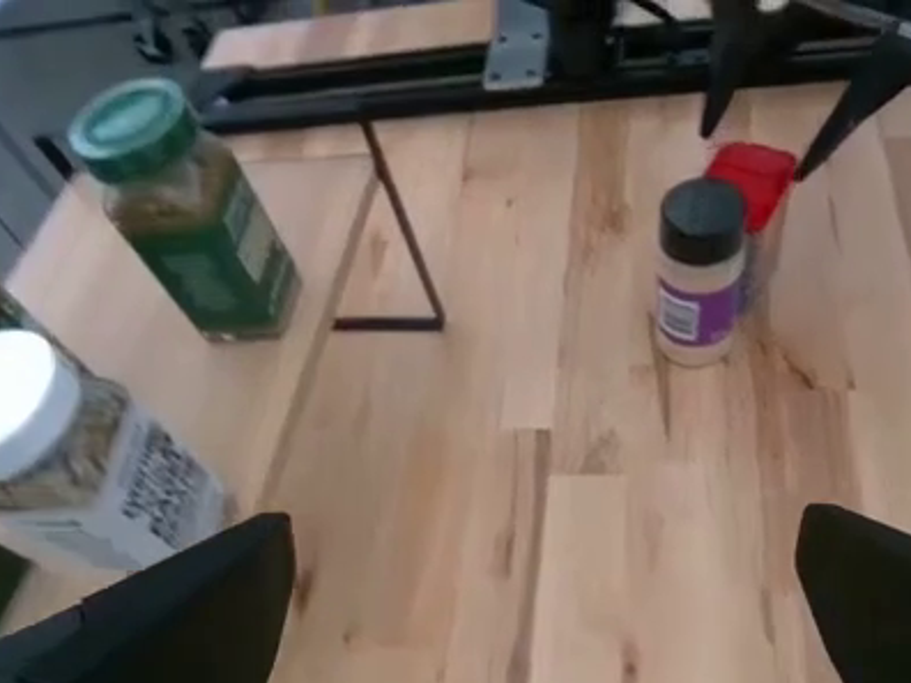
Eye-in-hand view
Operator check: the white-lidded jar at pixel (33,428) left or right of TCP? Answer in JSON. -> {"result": "left"}
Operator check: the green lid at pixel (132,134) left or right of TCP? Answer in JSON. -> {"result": "left"}
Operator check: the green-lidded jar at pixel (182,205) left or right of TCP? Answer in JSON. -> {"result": "left"}
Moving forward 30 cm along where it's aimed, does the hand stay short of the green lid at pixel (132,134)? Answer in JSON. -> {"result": false}
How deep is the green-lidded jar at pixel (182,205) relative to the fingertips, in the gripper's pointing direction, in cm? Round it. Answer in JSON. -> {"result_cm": 19}
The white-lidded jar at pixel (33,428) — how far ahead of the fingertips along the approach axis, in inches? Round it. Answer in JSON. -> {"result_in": 4}
